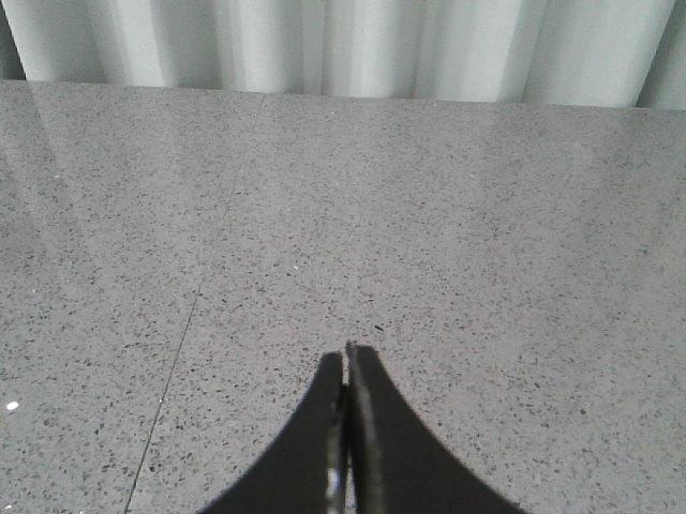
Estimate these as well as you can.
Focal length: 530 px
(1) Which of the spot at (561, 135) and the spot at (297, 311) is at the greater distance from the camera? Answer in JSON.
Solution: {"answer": "spot at (561, 135)"}
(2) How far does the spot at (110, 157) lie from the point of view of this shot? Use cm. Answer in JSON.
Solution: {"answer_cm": 49.8}
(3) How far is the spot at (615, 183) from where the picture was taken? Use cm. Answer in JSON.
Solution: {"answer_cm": 49.8}
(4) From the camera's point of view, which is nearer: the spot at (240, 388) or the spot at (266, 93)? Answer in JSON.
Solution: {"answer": "spot at (240, 388)"}
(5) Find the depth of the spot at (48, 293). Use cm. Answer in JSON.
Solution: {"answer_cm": 35.9}
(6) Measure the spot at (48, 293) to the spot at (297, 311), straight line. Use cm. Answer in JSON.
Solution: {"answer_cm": 16.8}
